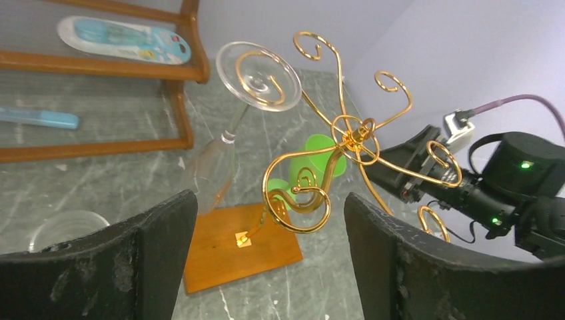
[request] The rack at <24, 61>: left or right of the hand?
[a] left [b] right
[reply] a
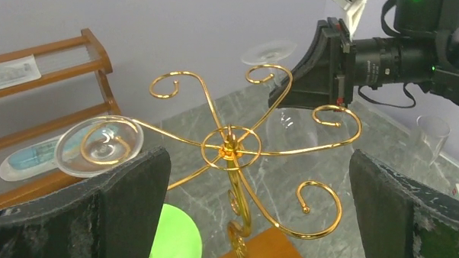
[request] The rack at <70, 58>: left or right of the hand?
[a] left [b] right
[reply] a
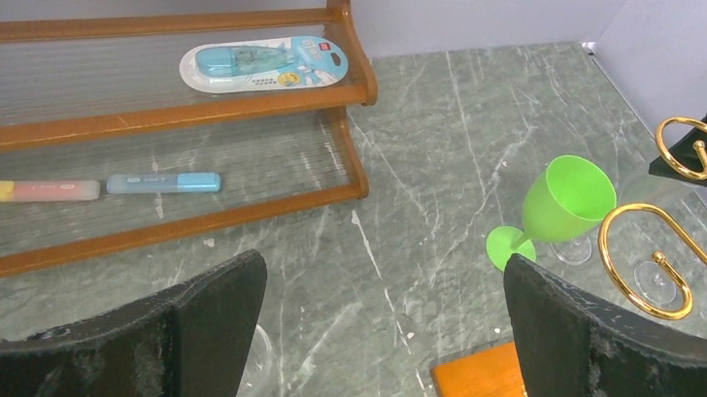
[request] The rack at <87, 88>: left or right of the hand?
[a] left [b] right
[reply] a
